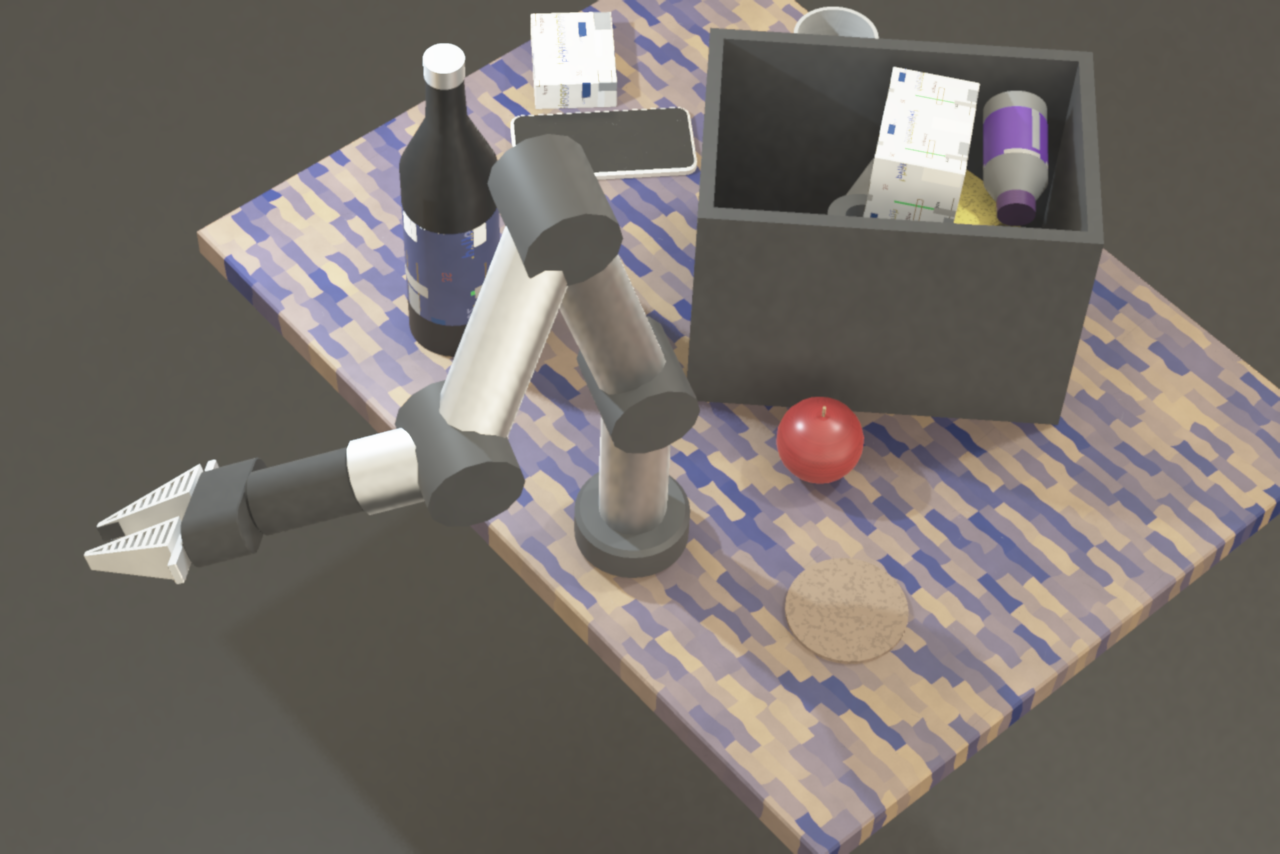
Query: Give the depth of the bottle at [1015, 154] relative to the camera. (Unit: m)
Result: Close to 2.04 meters.
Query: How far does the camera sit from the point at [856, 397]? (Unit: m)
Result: About 2.12 meters.
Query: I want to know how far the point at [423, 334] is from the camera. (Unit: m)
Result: 2.14 meters or so.
